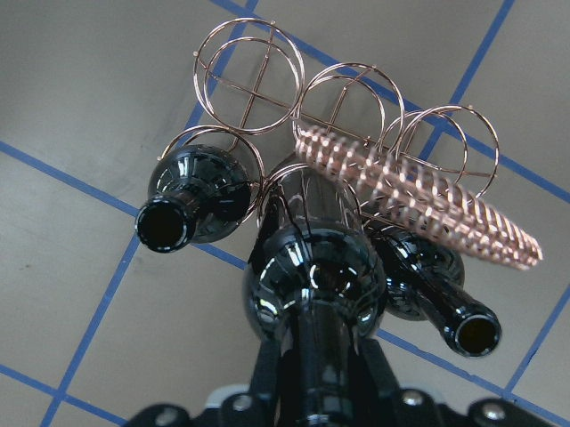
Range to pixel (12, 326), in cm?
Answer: 46.6 cm.
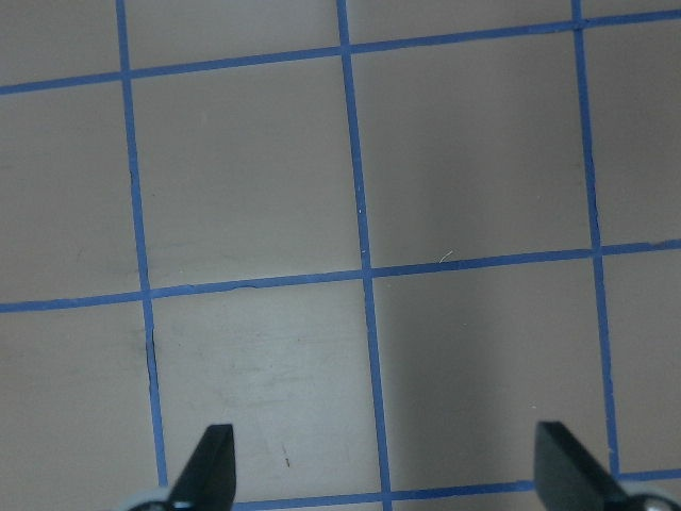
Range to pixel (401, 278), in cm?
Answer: 52.6 cm.
